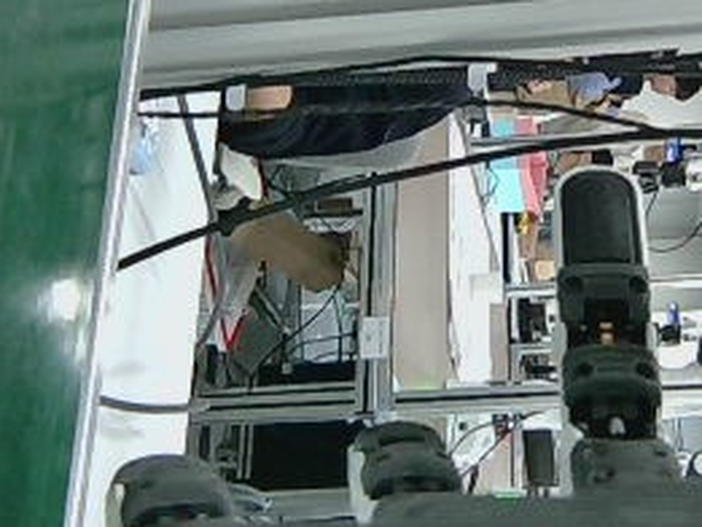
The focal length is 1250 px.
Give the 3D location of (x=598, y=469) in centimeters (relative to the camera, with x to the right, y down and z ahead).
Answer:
(5.0, 4.1, 25.0)

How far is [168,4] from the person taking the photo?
1.693ft

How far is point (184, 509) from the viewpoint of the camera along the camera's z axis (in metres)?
0.239

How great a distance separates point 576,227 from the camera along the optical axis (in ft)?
0.876

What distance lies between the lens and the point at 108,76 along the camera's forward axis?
1.160 ft

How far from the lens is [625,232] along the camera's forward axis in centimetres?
25.8

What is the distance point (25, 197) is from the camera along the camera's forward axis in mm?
300

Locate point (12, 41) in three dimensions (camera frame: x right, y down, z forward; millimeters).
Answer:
(-78, -51, 295)

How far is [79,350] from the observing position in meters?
0.331

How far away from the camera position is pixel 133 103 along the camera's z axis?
0.372 m

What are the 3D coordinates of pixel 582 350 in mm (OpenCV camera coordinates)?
(48, 18, 260)

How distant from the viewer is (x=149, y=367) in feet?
3.523
